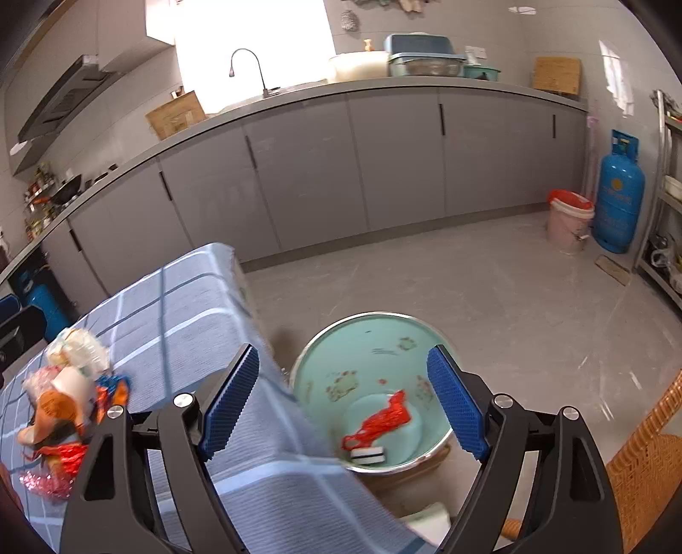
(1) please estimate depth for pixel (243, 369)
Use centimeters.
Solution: 9.5 centimeters
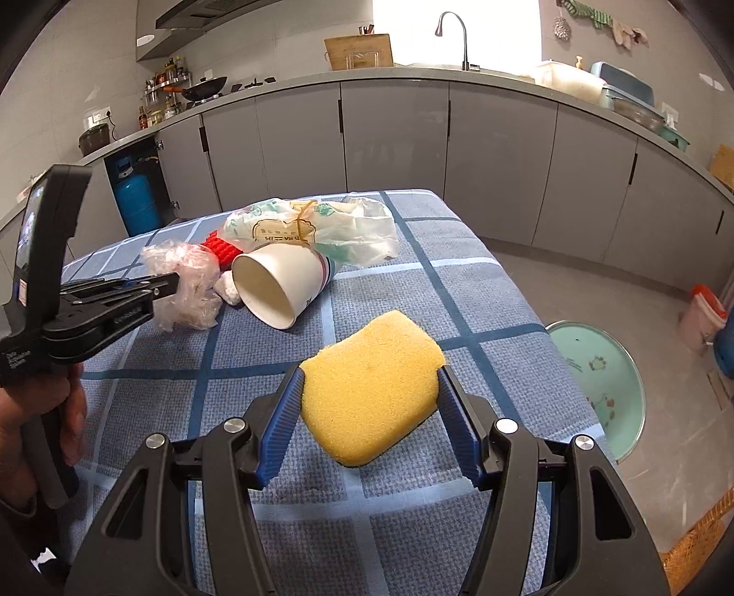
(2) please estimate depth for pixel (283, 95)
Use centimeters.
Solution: 94.9 centimeters
